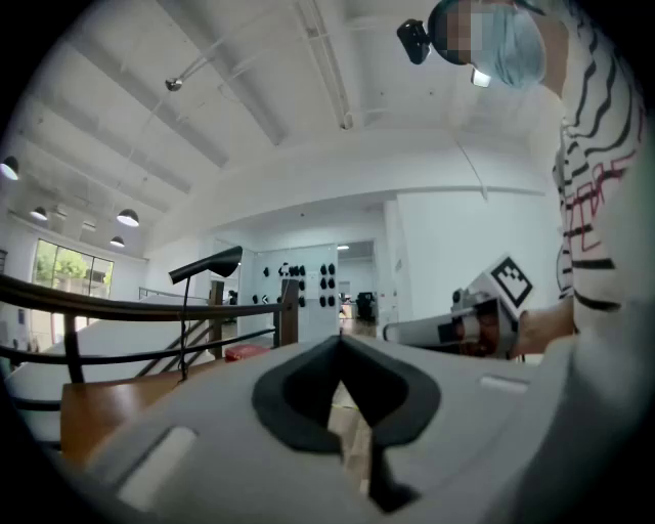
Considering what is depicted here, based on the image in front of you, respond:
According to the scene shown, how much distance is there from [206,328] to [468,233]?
363.0 cm

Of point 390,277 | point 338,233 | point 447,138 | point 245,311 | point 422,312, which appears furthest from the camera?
point 338,233

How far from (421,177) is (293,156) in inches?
73.76

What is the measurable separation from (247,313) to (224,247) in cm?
340.0

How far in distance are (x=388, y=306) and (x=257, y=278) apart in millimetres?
3626

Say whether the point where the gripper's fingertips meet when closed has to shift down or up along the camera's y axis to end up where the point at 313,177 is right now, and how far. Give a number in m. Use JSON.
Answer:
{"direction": "up", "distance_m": 1.133}

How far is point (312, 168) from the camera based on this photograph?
6.361 feet

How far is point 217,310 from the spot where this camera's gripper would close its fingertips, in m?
1.016

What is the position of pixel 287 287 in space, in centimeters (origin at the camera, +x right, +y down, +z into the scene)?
(-53.2, 32.1, 171.9)

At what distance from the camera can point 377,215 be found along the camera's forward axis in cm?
378.3

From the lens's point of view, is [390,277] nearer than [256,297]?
Yes

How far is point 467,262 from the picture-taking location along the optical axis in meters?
1.242

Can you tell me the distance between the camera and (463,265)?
1249 millimetres

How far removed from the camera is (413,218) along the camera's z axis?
1.479m

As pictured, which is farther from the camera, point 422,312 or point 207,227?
point 207,227

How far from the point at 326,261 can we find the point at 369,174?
8.366 ft

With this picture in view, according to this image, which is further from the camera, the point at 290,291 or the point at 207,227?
the point at 207,227

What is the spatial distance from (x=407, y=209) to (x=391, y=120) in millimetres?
1570

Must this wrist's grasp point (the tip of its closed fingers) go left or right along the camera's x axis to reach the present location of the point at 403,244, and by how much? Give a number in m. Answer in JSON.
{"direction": "right", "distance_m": 0.752}

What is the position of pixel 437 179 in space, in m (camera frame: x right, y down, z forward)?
(1.173, -0.900, 1.435)

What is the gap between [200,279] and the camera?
2.685 m

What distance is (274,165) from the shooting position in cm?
218.6

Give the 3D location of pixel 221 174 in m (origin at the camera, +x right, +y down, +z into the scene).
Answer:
(-2.458, -1.868, 2.709)

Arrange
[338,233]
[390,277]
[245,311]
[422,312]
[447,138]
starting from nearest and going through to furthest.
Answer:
[245,311] < [422,312] < [447,138] < [390,277] < [338,233]

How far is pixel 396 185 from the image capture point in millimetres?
1553

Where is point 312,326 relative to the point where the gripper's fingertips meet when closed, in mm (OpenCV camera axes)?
(-528, 1651, 3561)

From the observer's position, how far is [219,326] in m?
2.027
